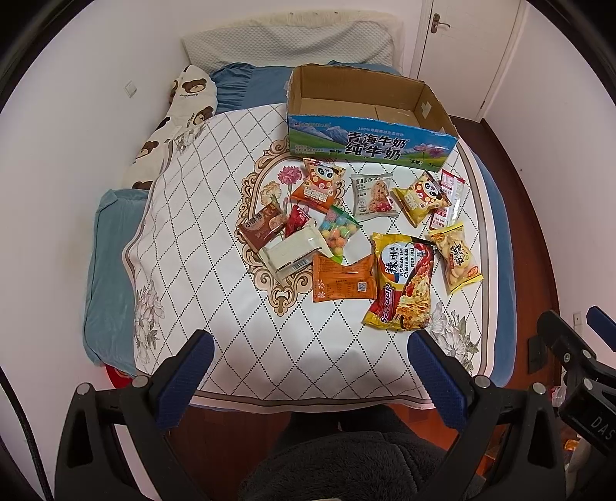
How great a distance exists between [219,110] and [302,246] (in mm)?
1184

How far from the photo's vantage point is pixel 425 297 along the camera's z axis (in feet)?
1.31

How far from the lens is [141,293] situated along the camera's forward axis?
1.442 ft

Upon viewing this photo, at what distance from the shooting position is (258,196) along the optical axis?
0.49 metres

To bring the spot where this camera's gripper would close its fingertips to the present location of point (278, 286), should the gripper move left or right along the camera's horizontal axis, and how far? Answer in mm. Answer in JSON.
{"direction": "left", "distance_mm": 67}

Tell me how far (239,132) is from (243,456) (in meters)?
1.45

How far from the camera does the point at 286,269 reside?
458 millimetres

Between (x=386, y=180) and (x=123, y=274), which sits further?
(x=123, y=274)

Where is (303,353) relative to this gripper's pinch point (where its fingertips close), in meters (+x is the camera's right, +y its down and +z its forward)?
(-0.017, 0.135, 0.293)

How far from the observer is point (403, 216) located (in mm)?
470

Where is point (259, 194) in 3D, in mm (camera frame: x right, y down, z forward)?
(-116, -148, 493)

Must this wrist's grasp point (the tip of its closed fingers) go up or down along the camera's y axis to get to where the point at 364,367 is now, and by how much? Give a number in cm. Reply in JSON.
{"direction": "down", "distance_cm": 16.4}

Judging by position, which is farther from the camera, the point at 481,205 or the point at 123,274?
the point at 123,274

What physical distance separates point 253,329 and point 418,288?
0.32m

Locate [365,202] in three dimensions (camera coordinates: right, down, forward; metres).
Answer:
(0.106, -0.121, 0.466)

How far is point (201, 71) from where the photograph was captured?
1054 millimetres

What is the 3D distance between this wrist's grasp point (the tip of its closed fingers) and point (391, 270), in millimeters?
328

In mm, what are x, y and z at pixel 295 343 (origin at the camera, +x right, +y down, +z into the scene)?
(-34, 150, 427)

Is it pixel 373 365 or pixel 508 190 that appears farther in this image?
pixel 508 190

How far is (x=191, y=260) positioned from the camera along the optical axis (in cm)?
45.3

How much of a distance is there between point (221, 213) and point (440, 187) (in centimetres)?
47.5

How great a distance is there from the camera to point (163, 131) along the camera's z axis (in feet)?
3.16

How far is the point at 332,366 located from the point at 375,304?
144mm

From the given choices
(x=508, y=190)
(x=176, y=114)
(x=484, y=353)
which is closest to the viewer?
(x=484, y=353)

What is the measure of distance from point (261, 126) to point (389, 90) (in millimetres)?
360

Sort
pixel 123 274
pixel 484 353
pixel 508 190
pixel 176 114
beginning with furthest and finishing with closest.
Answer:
1. pixel 508 190
2. pixel 176 114
3. pixel 123 274
4. pixel 484 353

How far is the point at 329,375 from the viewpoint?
420 mm
